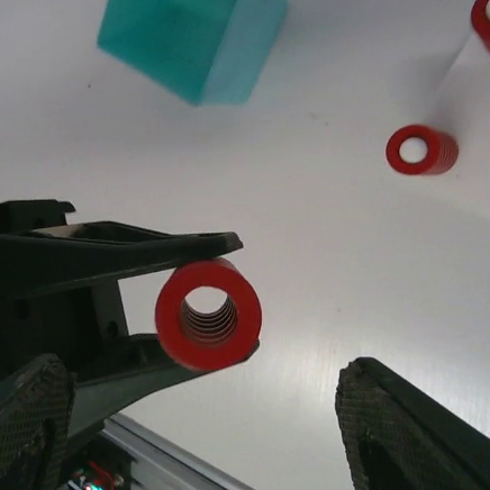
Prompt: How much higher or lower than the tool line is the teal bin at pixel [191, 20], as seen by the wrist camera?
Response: Up: 6.4 cm

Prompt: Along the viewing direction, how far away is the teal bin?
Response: About 42.0 cm

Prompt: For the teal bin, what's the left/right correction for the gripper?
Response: Left: 0.6 cm

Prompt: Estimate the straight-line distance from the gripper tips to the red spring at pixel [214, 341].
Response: About 3.9 cm

